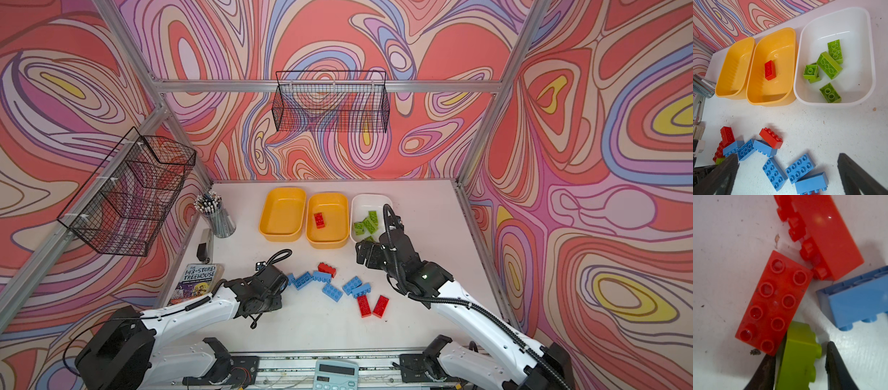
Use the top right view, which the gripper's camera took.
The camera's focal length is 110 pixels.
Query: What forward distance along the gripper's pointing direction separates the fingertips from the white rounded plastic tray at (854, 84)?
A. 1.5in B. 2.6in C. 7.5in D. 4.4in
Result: C
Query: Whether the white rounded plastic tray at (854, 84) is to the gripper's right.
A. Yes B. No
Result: A
